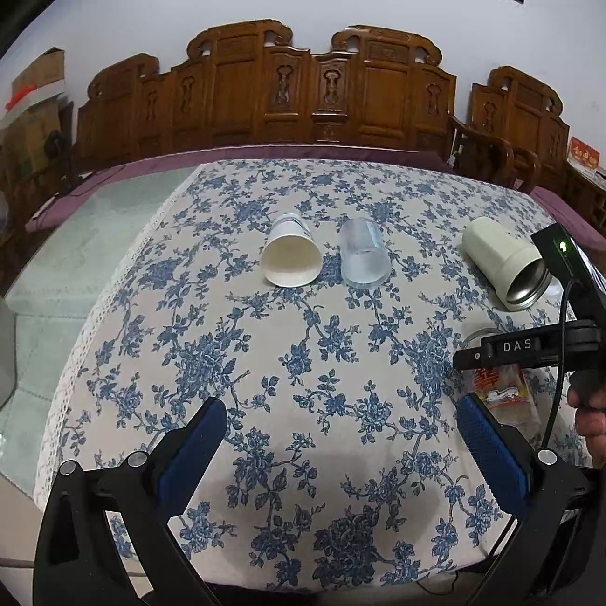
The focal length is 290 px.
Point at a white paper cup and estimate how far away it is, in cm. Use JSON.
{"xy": [292, 257], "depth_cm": 31.6}
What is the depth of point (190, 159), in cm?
98.2
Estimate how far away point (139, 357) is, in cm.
24.8
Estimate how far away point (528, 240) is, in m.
0.506
